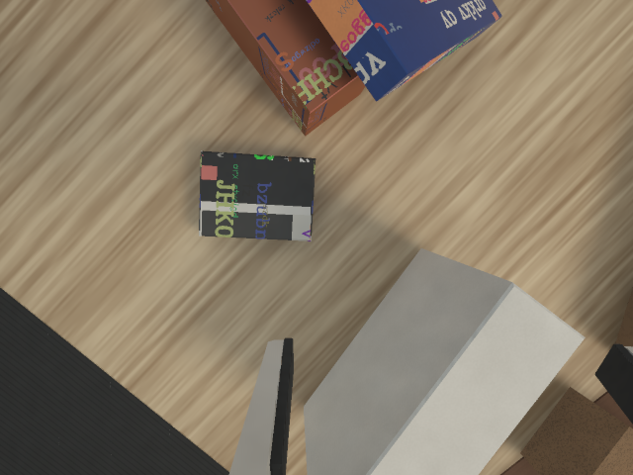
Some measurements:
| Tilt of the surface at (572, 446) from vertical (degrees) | 0 degrees |
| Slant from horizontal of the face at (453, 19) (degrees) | 39 degrees |
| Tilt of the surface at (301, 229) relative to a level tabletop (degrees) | 0 degrees |
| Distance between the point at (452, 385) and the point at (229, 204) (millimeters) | 121 mm |
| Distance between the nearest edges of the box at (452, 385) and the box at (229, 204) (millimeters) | 51 mm |
